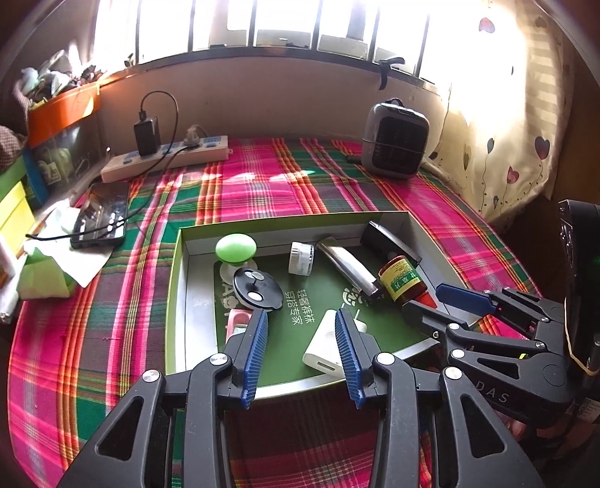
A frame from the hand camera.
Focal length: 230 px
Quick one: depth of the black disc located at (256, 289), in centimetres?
16.9 cm or so.
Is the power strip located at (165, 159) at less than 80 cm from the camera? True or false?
true
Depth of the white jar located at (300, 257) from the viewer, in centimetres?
Close to 19.0 cm.
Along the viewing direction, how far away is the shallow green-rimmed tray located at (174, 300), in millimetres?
146 mm, roughly.
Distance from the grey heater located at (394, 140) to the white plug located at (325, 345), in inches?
That's roughly 13.8 in.
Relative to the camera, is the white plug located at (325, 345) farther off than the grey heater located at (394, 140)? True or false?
false
